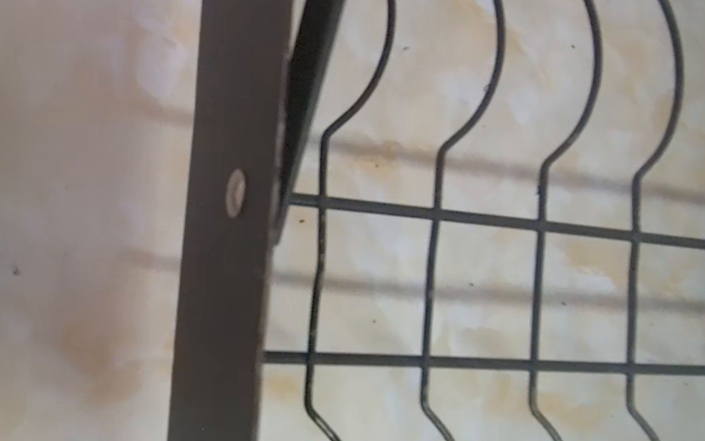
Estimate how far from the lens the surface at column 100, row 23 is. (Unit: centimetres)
about 14 cm
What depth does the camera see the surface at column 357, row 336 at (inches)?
about 7 in
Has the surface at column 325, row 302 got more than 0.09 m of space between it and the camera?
yes
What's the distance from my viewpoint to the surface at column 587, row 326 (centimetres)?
about 22 cm
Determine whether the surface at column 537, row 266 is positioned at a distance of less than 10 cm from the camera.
no
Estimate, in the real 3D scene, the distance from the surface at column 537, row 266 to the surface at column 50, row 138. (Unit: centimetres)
about 15 cm
